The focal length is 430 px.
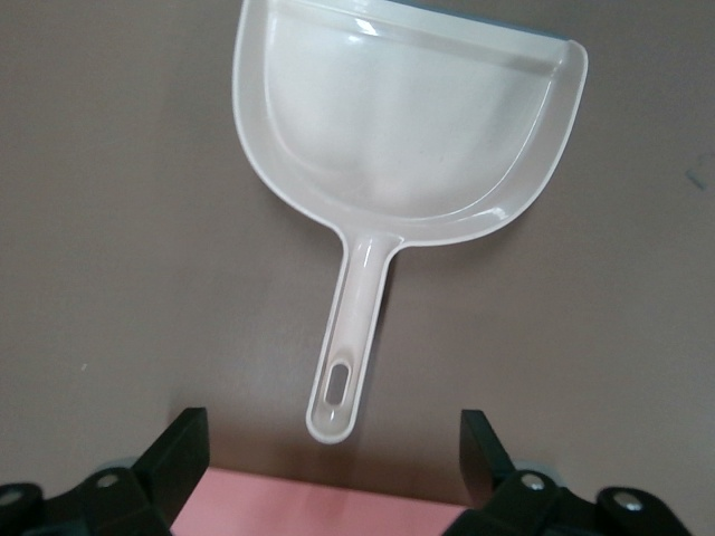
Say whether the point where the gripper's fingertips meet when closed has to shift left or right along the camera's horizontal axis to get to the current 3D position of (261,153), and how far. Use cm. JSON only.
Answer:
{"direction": "left", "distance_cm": 5.5}

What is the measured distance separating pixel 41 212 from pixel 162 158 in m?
0.11

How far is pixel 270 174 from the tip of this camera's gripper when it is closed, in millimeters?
174

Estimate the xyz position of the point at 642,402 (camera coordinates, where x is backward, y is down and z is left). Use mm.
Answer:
(-352, 106, -231)

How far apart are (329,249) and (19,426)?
12.17 inches

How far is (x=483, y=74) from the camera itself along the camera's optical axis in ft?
1.02

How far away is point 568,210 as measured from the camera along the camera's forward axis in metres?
0.33

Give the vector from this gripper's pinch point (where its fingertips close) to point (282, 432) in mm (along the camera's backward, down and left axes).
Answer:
(-201, 73, 56)

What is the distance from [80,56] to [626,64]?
39.9 centimetres

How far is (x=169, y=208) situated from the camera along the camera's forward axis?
336 millimetres

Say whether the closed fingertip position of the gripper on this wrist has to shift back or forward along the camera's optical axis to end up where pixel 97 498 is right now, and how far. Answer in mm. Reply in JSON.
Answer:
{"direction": "back", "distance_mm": 66}

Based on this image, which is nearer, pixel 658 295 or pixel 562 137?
pixel 562 137

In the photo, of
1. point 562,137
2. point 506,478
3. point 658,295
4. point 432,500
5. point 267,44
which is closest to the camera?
point 506,478

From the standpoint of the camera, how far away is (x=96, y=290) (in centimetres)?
34.8

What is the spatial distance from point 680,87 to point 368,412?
0.34 metres

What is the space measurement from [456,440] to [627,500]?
0.925ft

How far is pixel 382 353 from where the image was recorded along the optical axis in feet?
1.15

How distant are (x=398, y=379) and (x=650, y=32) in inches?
12.42

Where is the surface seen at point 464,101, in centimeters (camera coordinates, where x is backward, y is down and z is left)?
(-31.4, -12.5, -7.5)

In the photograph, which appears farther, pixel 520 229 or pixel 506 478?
pixel 520 229

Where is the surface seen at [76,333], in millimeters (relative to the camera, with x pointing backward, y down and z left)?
(-355, 50, 235)

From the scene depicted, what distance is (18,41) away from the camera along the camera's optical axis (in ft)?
1.04

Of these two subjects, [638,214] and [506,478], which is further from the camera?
[638,214]

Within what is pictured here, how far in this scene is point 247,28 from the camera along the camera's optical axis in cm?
28.3

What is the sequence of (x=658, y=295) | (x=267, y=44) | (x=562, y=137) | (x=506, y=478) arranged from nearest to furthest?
(x=506, y=478)
(x=562, y=137)
(x=267, y=44)
(x=658, y=295)

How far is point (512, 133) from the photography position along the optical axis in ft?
1.04

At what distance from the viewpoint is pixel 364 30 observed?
30.7 centimetres
